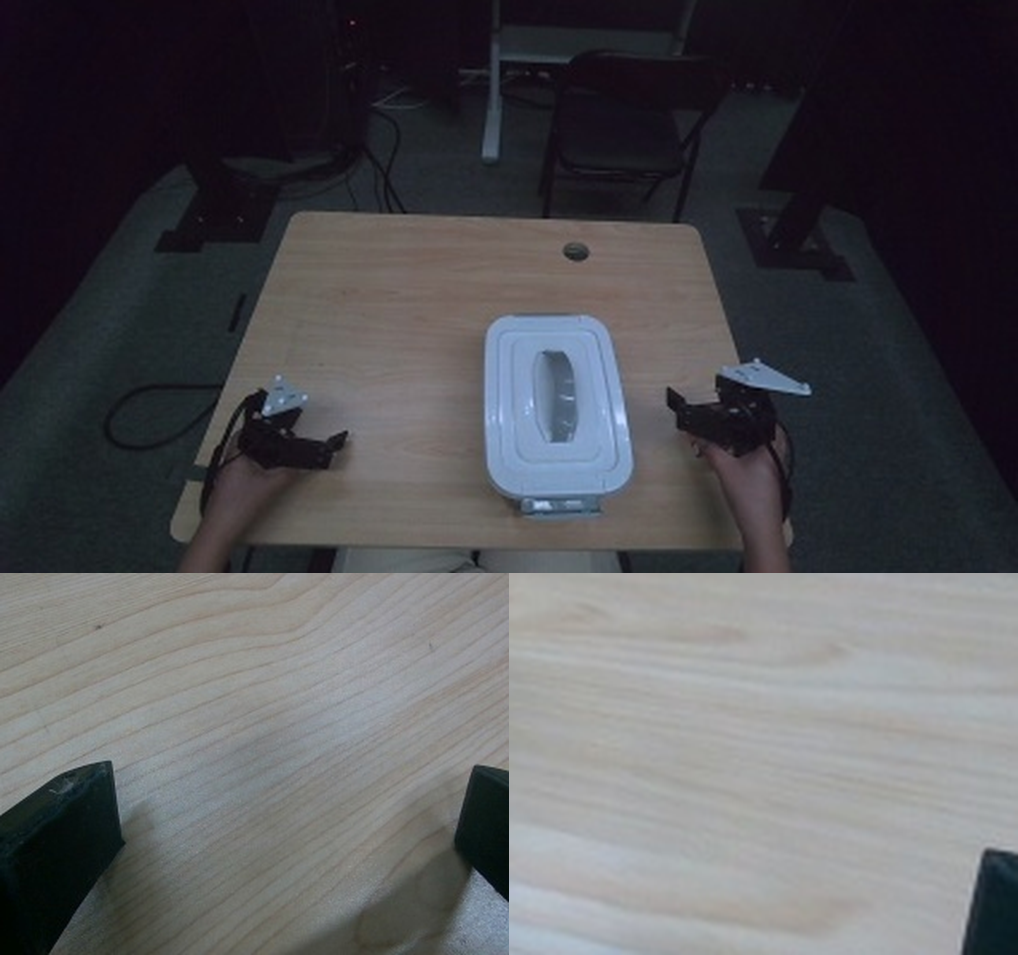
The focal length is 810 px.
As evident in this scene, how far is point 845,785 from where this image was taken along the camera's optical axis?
0.24 meters

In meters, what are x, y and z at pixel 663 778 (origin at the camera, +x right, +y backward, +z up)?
(-0.029, -0.234, -0.004)

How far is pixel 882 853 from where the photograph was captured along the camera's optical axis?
226 mm

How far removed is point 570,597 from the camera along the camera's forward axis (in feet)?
0.94

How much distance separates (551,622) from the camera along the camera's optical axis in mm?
275

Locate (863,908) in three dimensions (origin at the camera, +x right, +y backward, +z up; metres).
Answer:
(0.025, -0.213, -0.037)

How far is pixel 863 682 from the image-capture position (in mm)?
271

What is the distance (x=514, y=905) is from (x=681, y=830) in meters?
0.05

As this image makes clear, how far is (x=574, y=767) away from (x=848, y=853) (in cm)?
8.1

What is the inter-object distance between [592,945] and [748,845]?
0.170 ft

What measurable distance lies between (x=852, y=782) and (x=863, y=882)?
34 millimetres

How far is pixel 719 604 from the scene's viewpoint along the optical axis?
0.29m

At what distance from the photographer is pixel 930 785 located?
0.24 meters

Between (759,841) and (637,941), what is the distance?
0.149ft

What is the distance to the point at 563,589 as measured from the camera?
0.944 feet

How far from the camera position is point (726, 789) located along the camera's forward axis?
234 mm

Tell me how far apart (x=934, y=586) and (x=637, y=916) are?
0.17 m

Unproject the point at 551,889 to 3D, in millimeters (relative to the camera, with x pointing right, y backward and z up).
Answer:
(-55, -204, -33)
